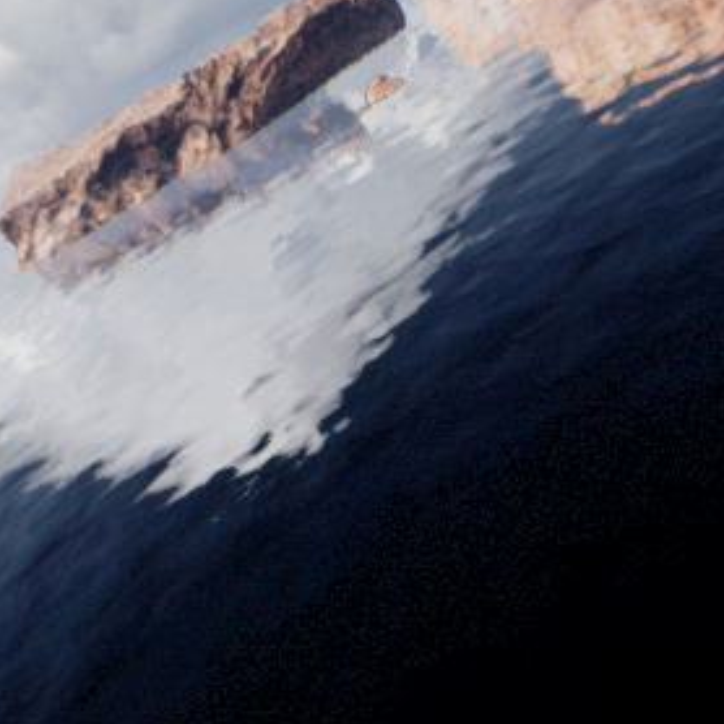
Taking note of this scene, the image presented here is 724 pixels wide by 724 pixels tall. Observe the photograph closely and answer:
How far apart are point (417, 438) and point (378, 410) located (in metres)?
5.97

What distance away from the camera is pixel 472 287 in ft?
203

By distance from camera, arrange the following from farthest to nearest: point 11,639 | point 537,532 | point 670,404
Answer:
point 11,639
point 670,404
point 537,532

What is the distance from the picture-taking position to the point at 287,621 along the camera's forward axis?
133 ft

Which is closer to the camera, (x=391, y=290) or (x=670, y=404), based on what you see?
(x=670, y=404)

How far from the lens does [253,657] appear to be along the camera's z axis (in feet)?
129

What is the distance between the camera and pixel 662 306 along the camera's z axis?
152 ft

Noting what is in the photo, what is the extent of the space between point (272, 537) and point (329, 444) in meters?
8.10

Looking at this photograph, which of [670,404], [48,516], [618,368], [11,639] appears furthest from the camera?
[48,516]

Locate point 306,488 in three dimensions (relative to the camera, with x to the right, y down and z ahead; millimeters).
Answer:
(-3241, 7952, 50440)

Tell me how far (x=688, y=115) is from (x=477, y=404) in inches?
1366

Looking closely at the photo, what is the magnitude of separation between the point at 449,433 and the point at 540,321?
34.3 feet

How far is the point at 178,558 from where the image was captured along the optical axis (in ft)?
169

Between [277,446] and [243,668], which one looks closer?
[243,668]

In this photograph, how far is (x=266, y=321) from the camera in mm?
79747

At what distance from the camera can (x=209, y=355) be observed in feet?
264

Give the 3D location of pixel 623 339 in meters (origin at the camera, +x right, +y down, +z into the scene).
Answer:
(14.56, -0.99, 45.50)

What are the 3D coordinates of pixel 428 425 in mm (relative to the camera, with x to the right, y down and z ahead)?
(4065, 4037, 48934)

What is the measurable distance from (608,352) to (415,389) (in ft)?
43.4

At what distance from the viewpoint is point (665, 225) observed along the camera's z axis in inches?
2129

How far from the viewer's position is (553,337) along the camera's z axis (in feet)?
163

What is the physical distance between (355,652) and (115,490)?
1377 inches

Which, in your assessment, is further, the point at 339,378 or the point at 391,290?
the point at 391,290
